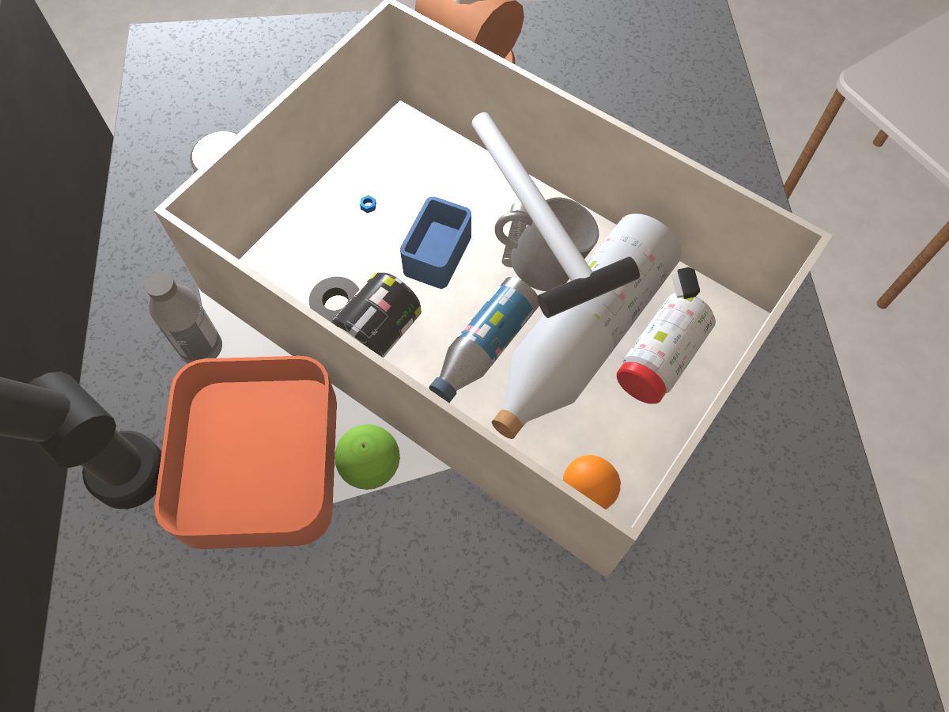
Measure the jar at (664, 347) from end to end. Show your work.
Actual span ≈ 13.6 cm
Edge pixels: (632, 395), (699, 298)
Apparent span = √((699 - 632)² + (395 - 298)²) = 118 px
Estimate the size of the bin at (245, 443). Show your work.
Actual span ≈ 20.9 cm
Edge pixels: (245, 357), (245, 547)
Apparent span = 547 - 357 = 190 px
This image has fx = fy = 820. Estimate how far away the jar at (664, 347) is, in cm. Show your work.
Depth = focal length × actual span / apparent span = 820 × 13.6 / 118 = 94.5 cm
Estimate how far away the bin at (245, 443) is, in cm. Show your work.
Depth = focal length × actual span / apparent span = 820 × 20.9 / 190 = 90.2 cm
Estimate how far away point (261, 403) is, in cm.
96.2
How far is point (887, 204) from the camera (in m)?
2.254
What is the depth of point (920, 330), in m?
2.083
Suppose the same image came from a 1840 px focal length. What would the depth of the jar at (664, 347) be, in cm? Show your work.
Depth = focal length × actual span / apparent span = 1840 × 13.6 / 118 = 212.1 cm
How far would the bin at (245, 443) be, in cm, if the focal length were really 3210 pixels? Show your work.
Depth = focal length × actual span / apparent span = 3210 × 20.9 / 190 = 353.1 cm
